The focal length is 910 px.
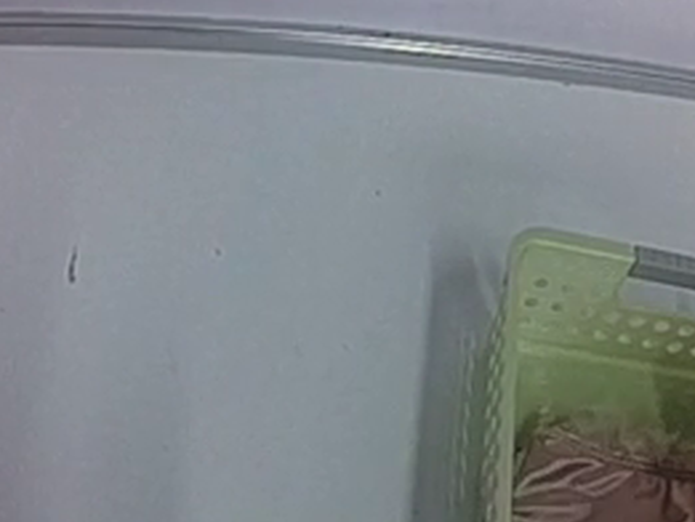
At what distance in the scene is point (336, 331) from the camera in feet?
1.599

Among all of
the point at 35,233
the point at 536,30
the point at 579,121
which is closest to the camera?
the point at 35,233

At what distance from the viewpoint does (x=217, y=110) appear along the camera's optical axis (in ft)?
1.900

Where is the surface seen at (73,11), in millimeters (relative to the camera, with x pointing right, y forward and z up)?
(-207, 648, 186)

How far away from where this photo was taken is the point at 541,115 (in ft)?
2.017

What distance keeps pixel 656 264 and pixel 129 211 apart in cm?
29.4

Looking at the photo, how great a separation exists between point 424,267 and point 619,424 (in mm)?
141

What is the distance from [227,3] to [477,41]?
0.190 metres

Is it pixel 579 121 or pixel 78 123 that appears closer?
pixel 78 123

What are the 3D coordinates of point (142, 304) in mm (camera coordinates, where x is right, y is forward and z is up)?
(-110, 483, -23)

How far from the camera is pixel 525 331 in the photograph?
480 millimetres

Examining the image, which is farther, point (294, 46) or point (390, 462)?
point (294, 46)

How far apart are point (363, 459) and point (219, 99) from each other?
0.263m

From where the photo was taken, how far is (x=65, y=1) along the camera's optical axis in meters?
0.641

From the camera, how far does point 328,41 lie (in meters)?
0.649

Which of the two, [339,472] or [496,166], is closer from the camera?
[339,472]

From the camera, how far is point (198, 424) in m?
0.444

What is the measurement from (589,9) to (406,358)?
0.333 meters

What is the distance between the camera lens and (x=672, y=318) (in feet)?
1.505

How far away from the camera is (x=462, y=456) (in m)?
0.449

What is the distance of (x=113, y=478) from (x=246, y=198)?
0.188 meters

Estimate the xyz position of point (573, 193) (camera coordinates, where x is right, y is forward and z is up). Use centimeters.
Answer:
(14.5, 57.4, 4.5)

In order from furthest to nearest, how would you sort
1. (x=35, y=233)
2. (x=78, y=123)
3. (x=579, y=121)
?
(x=579, y=121) → (x=78, y=123) → (x=35, y=233)
